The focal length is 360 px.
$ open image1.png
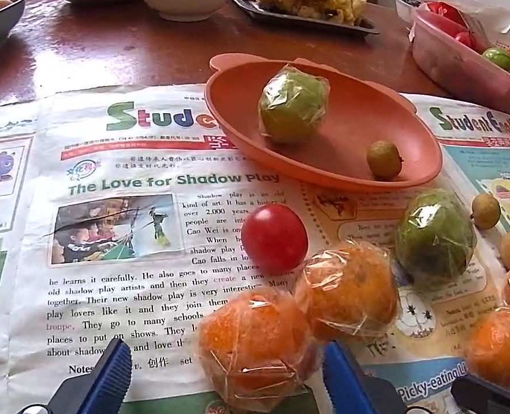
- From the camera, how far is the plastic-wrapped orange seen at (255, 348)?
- 98 millimetres.
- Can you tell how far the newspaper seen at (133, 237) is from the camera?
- Around 154 millimetres.
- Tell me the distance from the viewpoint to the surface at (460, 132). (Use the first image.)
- The camera is 304 millimetres from the surface at (460, 132).
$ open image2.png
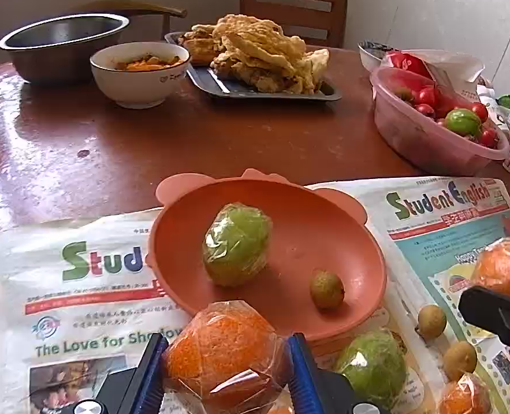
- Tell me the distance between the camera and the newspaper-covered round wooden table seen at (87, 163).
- 299 millimetres, roughly.
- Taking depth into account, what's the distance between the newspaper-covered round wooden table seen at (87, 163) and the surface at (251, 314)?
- Roughly 255 millimetres in a straight line.
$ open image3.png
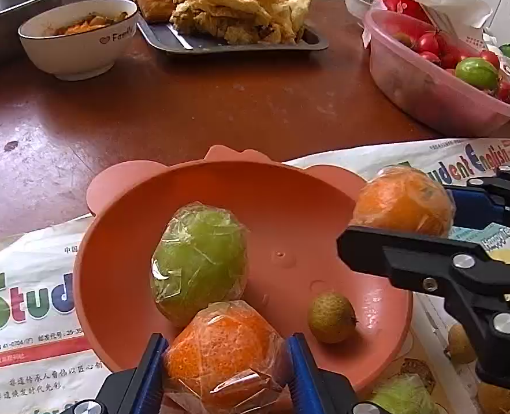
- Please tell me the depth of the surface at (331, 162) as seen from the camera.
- 251 millimetres.
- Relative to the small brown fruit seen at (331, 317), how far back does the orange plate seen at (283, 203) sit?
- My estimate is 53 millimetres.
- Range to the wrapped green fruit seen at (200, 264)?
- It's roughly 135 millimetres from the lens.
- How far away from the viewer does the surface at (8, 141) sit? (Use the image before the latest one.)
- I'd estimate 310 millimetres.
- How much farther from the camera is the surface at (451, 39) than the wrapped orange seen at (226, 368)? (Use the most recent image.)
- About 299 millimetres.
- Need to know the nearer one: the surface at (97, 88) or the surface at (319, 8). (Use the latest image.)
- The nearer one is the surface at (97, 88).
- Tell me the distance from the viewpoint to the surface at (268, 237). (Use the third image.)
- The depth is 192 millimetres.
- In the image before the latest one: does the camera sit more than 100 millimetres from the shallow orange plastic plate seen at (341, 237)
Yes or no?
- Yes.
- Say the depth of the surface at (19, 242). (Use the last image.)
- It's 162 millimetres away.
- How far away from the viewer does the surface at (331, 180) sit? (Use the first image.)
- I'd say 173 millimetres.
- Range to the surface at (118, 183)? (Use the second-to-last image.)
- It's about 285 millimetres away.
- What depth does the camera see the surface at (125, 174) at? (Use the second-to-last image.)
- About 295 millimetres.
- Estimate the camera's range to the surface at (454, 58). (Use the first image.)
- Approximately 342 millimetres.
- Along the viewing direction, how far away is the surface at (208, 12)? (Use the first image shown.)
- Around 368 millimetres.
